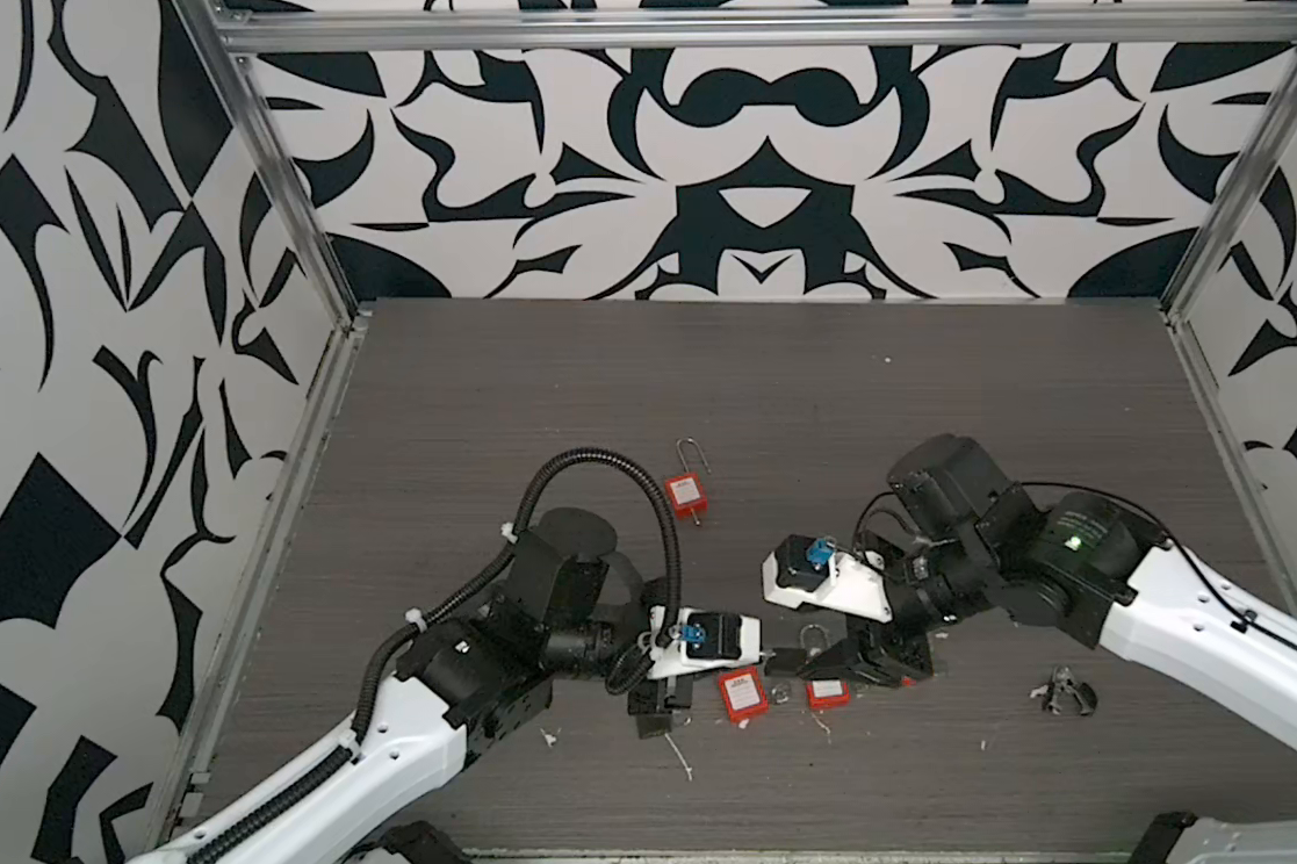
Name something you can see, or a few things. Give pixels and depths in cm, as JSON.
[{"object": "bunch of keys", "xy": [1061, 685], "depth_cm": 88.5}]
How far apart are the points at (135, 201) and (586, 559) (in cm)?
62.1
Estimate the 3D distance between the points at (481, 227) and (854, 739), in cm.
79.1
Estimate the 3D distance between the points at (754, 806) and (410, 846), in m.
0.31
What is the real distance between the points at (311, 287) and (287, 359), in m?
0.12
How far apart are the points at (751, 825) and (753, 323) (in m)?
0.67
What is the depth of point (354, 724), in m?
0.52
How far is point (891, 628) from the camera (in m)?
0.64
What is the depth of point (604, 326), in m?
1.26
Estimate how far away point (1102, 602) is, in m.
0.50
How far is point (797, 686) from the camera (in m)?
0.89
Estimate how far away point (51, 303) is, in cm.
74.6
